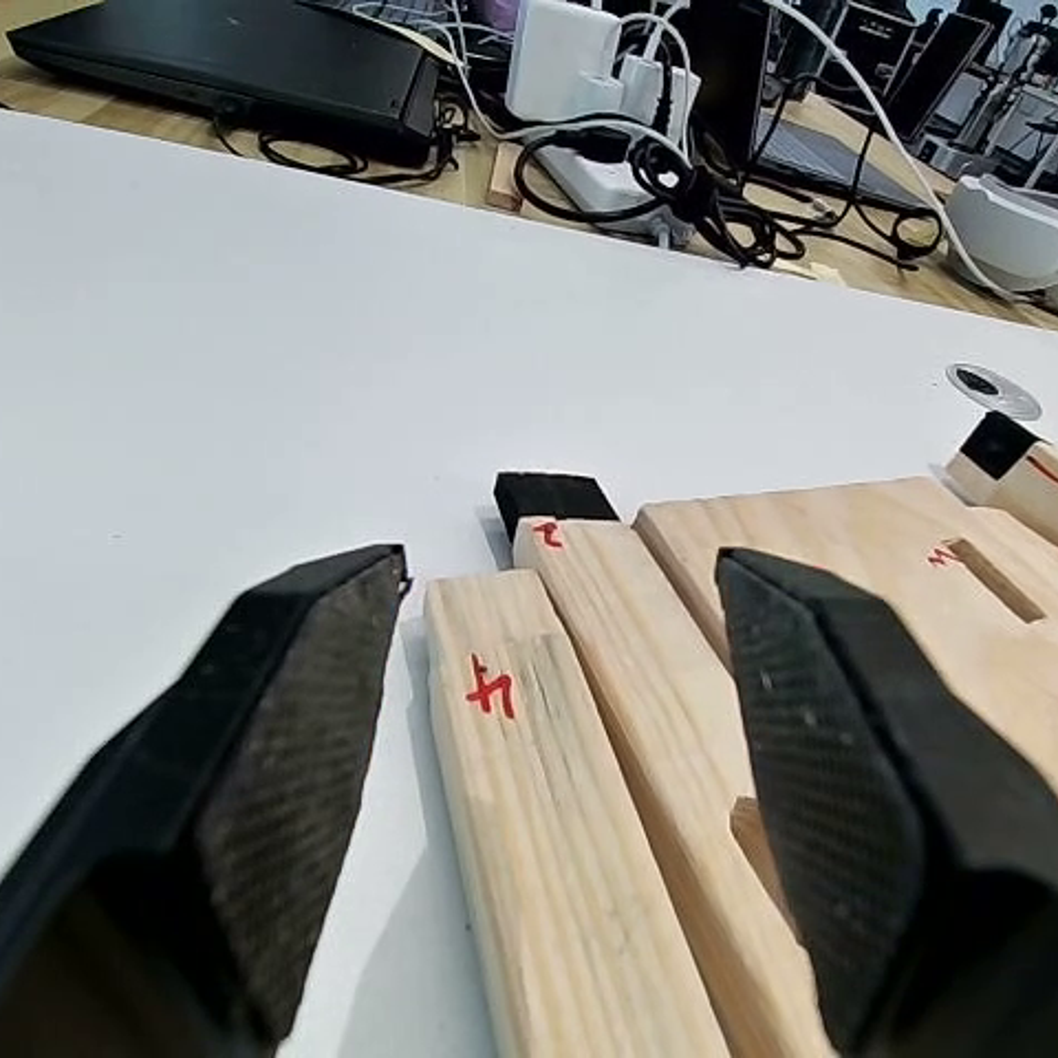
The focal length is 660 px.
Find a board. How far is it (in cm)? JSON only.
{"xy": [589, 968], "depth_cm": 11.2}
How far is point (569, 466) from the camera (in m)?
0.245
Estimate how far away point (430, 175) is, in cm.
43.9
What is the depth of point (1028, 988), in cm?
4.8
